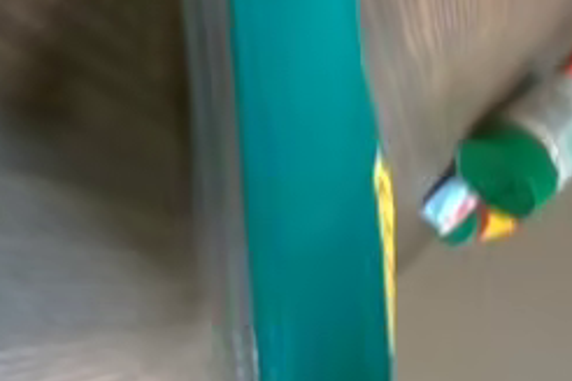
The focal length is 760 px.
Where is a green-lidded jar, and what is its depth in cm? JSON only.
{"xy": [538, 142], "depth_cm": 46.3}
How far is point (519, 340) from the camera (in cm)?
81.2
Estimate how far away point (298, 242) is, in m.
0.10
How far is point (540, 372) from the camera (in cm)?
81.1
